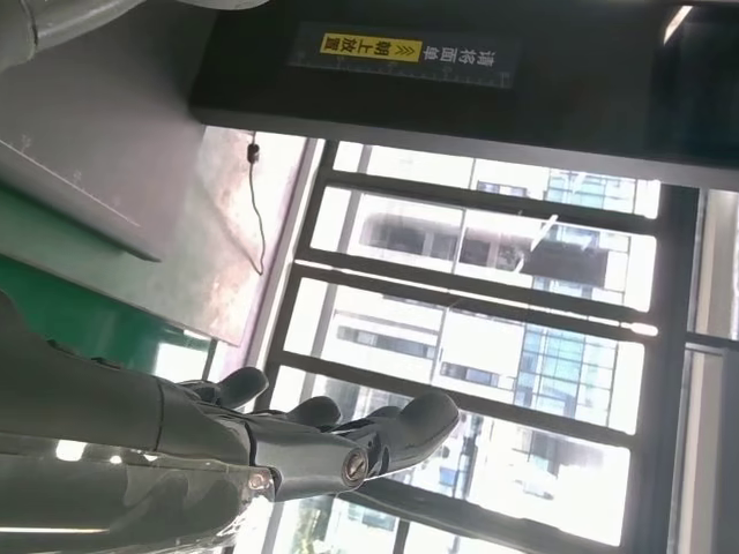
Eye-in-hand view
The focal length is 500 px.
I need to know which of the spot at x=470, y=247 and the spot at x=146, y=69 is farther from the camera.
The spot at x=470, y=247, I'd say.
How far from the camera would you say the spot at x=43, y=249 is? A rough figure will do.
I'd estimate 14 inches.
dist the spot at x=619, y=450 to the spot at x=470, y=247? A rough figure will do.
Roughly 53 inches in a straight line.
